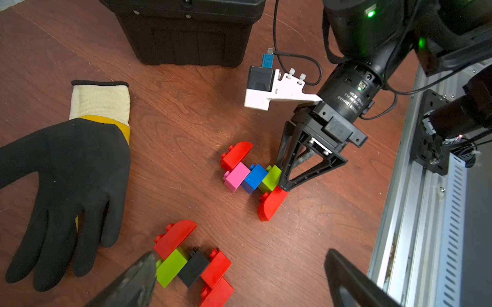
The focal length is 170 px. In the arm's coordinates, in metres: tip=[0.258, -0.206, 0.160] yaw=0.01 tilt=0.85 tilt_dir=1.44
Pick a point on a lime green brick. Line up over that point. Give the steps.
Lime green brick: pixel (269, 183)
Going straight down, the gripper lands at: (225, 240)
Gap right in the picture ≈ 0.056 m
Gap up in the picture ≈ 0.066 m
Picture right, in the arm's axes = (cos(yaw), sin(yaw)) = (cos(0.01), sin(0.01)) = (1.000, 0.010)
Picture up, in the arm's axes = (-sin(yaw), cos(yaw)) = (-0.010, 1.000)
Move = gap right · picture right + gap up · picture up = 0.056 · (1.000, 0.010) + 0.066 · (-0.010, 1.000) = (0.055, 0.067) m
Goal = tip + move = (0.258, -0.206) + (0.055, 0.067) = (0.313, -0.139) m
Length of the move = √(0.055² + 0.067²) = 0.087 m
Already lined up (within 0.02 m)? 0.087 ≥ 0.02, so no
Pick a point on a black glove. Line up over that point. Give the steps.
Black glove: pixel (77, 152)
Going straight down, the gripper lands at: (225, 240)
Gap right in the picture ≈ -0.195 m
Gap up in the picture ≈ 0.101 m
Picture right, in the arm's axes = (cos(yaw), sin(yaw)) = (cos(0.01), sin(0.01)) = (1.000, 0.010)
Picture up, in the arm's axes = (-sin(yaw), cos(yaw)) = (-0.010, 1.000)
Move = gap right · picture right + gap up · picture up = -0.195 · (1.000, 0.010) + 0.101 · (-0.010, 1.000) = (-0.196, 0.099) m
Goal = tip + move = (0.258, -0.206) + (-0.196, 0.099) = (0.062, -0.107) m
Length of the move = √((-0.196)² + 0.099²) = 0.220 m
Already lined up (within 0.02 m)? 0.220 ≥ 0.02, so no
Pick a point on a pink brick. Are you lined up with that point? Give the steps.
Pink brick: pixel (234, 177)
Going straight down, the gripper lands at: (225, 240)
Gap right in the picture ≈ 0.009 m
Gap up in the picture ≈ 0.075 m
Picture right, in the arm's axes = (cos(yaw), sin(yaw)) = (cos(0.01), sin(0.01)) = (1.000, 0.010)
Picture up, in the arm's axes = (-sin(yaw), cos(yaw)) = (-0.010, 1.000)
Move = gap right · picture right + gap up · picture up = 0.009 · (1.000, 0.010) + 0.075 · (-0.010, 1.000) = (0.008, 0.075) m
Goal = tip + move = (0.258, -0.206) + (0.008, 0.075) = (0.266, -0.131) m
Length of the move = √(0.008² + 0.075²) = 0.075 m
Lined up (within 0.02 m)? 0.075 ≥ 0.02, so no
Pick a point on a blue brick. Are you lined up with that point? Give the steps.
Blue brick: pixel (258, 173)
Going straight down, the gripper lands at: (225, 240)
Gap right in the picture ≈ 0.042 m
Gap up in the picture ≈ 0.081 m
Picture right, in the arm's axes = (cos(yaw), sin(yaw)) = (cos(0.01), sin(0.01)) = (1.000, 0.010)
Picture up, in the arm's axes = (-sin(yaw), cos(yaw)) = (-0.010, 1.000)
Move = gap right · picture right + gap up · picture up = 0.042 · (1.000, 0.010) + 0.081 · (-0.010, 1.000) = (0.041, 0.081) m
Goal = tip + move = (0.258, -0.206) + (0.041, 0.081) = (0.299, -0.125) m
Length of the move = √(0.041² + 0.081²) = 0.091 m
Lined up (within 0.02 m)? 0.091 ≥ 0.02, so no
